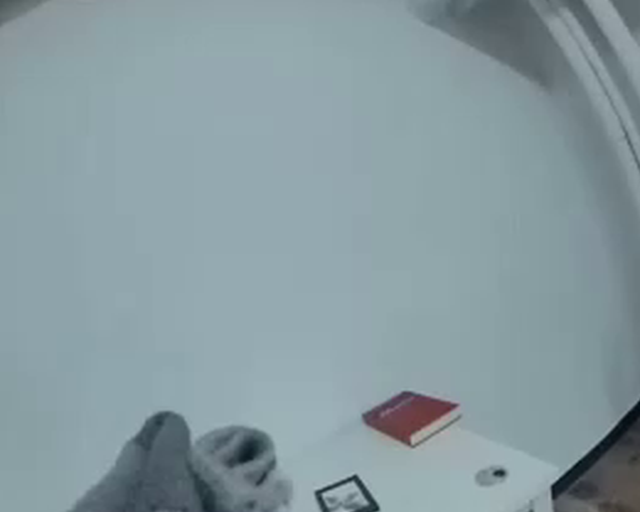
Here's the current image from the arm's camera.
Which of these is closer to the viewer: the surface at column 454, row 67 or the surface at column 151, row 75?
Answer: surface at column 151, row 75
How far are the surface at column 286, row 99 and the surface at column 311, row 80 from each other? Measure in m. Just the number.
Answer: 0.13
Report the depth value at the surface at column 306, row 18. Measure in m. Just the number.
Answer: 1.39
